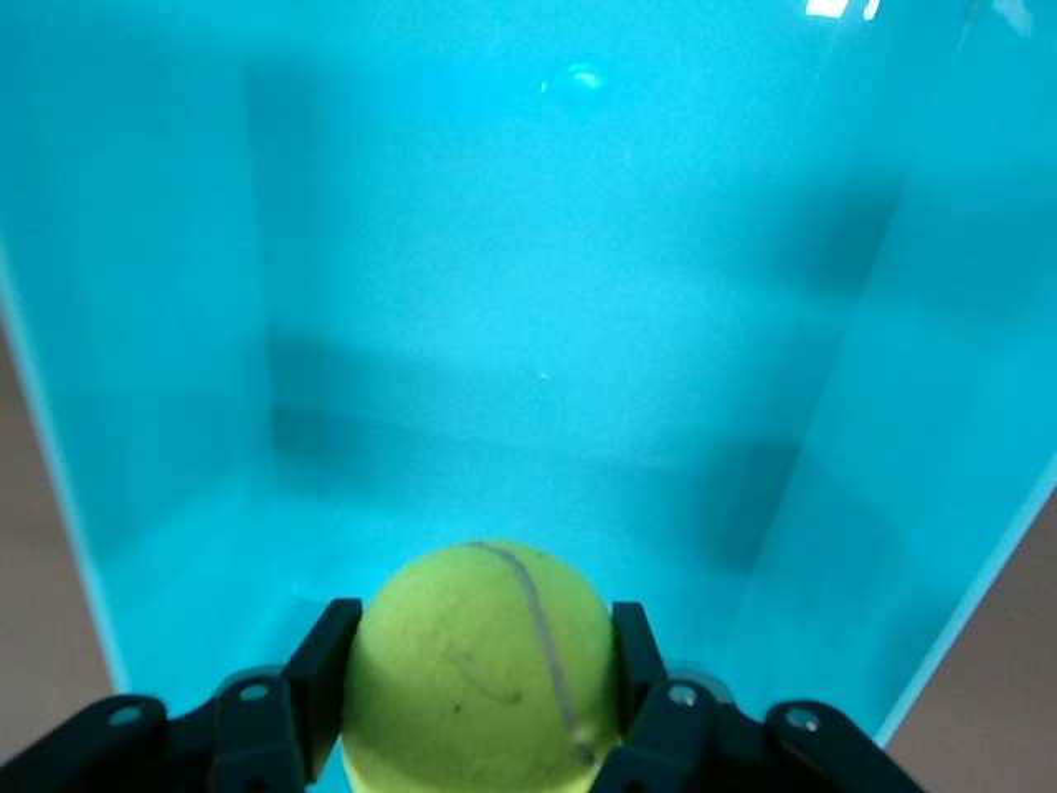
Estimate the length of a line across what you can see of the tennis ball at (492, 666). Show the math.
True size ≈ 5.6 cm
Edge pixels: (347, 666), (615, 666)
Size in the image = 615 - 347 = 268 px
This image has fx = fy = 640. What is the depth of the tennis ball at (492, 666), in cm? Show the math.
Depth = focal length · true size / size in the image = 640 · 5.6 / 268 = 13.4 cm
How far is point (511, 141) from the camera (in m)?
0.212
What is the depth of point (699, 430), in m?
0.260
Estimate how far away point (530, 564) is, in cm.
14.0
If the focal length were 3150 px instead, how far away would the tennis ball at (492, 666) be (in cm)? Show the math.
Depth = focal length · true size / size in the image = 3150 · 5.6 / 268 = 65.8 cm
